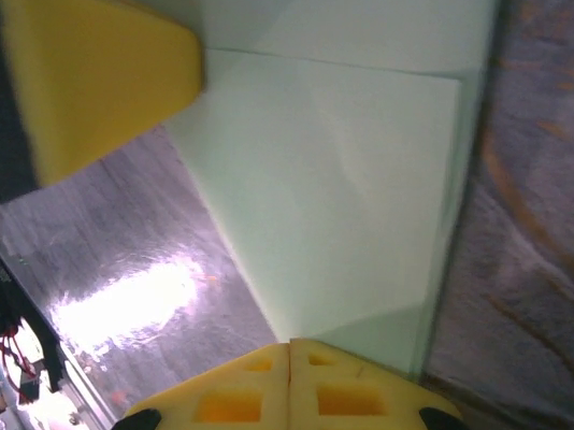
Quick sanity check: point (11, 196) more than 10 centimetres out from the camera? no
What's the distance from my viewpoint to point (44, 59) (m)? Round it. ~0.07 metres
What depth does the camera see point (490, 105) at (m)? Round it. ~0.06 metres
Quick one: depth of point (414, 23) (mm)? ~59 millimetres
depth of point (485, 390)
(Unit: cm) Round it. ~7 centimetres
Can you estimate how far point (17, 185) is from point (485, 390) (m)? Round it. ~0.09 metres
